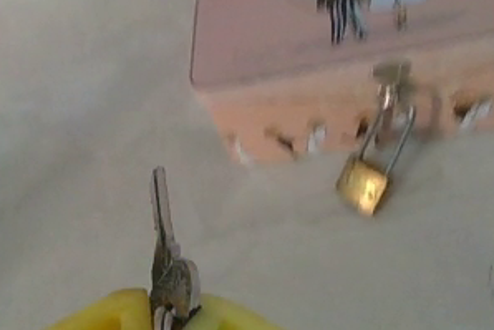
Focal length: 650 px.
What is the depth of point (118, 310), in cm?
8.4
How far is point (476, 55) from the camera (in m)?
0.36
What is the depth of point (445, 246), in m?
0.37
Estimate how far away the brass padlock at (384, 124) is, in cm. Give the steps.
Actual size ≈ 9.4 cm
Endpoints: (357, 208), (405, 63)
Size in pixels = √((405 - 357)² + (208 - 63)²) = 153 px
Distance = focal length · actual size / size in pixels = 650 · 9.4 / 153 = 39.9 cm
